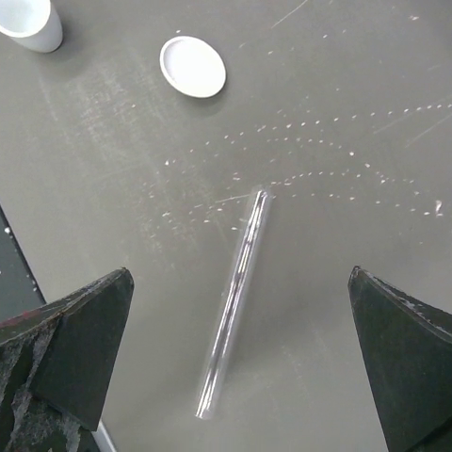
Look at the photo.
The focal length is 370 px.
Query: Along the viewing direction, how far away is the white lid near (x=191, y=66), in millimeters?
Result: About 291 mm.
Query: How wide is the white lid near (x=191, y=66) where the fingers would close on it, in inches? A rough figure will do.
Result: Probably around 2 in.
